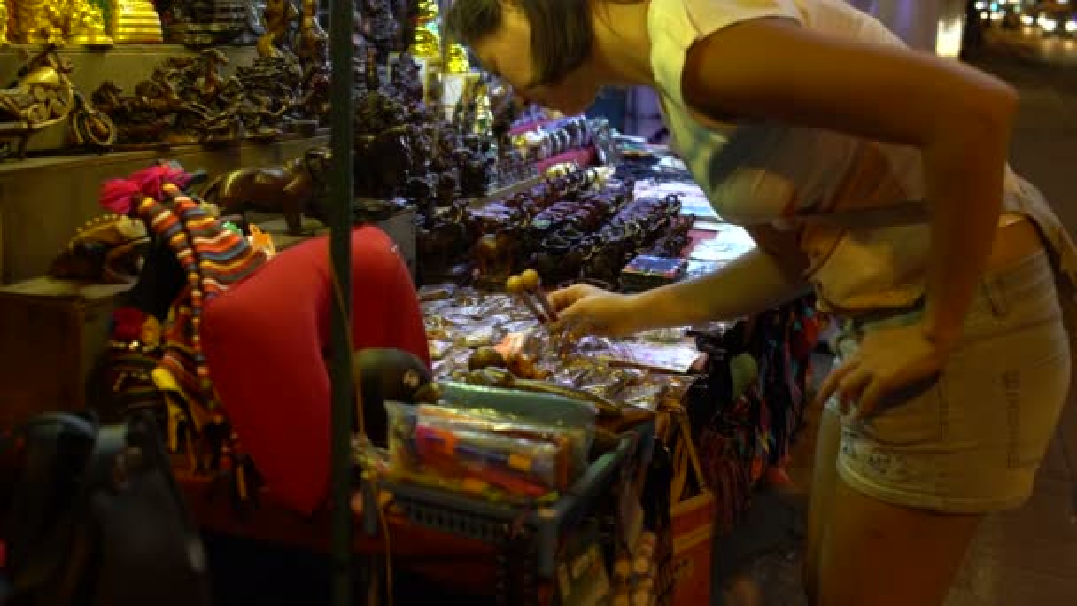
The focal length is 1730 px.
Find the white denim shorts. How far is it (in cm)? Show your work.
Position in the image: (968, 403)
Endpoints: (886, 502), (1056, 295)
Span in pixels = sqrt((1056 - 886)^2 + (502 - 295)^2) = 268 px
Physical span ≈ 32.0 cm
Depth = focal length * physical span / span in pixels = 1730 * 32.0 / 268 = 206.6 cm
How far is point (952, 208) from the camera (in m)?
1.848
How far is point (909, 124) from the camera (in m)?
1.796
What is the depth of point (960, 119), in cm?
179.0
